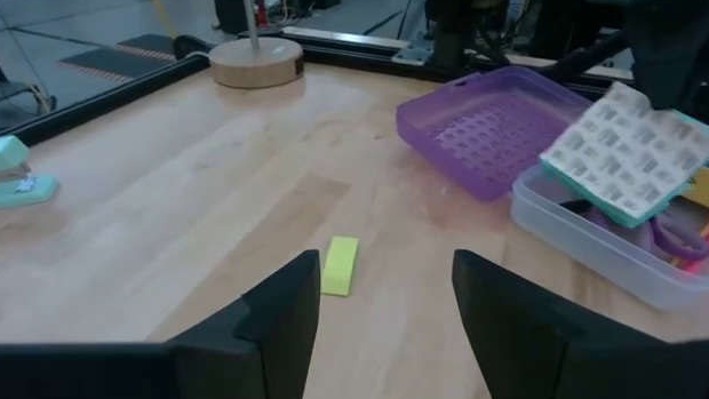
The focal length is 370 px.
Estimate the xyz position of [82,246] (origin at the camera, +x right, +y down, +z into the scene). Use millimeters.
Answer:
(-209, 36, 282)

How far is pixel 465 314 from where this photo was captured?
9.6cm

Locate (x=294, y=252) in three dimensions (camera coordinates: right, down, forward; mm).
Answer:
(-45, 40, 279)

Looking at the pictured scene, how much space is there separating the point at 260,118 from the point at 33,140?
243 mm

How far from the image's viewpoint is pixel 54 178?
341mm

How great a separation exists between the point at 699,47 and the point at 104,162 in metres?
0.50

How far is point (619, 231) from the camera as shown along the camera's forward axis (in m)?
0.27

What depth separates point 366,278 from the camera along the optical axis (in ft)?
0.85

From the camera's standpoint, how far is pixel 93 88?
2717 mm

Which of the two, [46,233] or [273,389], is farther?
[46,233]

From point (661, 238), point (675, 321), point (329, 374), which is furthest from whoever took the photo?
point (661, 238)

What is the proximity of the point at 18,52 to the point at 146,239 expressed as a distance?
428.2 cm

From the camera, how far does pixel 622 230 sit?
10.57 inches

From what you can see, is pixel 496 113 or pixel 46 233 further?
pixel 496 113

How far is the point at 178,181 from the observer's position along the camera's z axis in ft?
1.15

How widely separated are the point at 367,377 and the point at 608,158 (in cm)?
22.7

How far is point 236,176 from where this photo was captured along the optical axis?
35.8 centimetres
